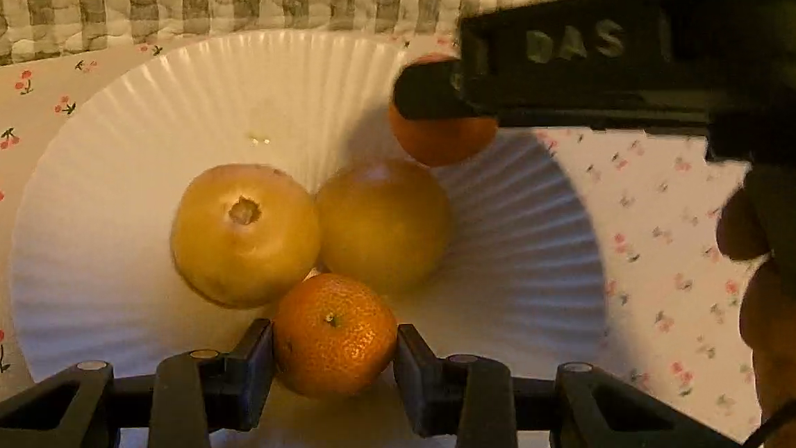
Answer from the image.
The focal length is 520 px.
Question: Of the white ribbed plate located at column 296, row 101 and the orange located at column 335, row 330, which lies nearer to the camera?
Answer: The orange.

Question: Find the true width of the orange located at column 335, row 330. Measure in centimetres.
Answer: About 3.3 cm.

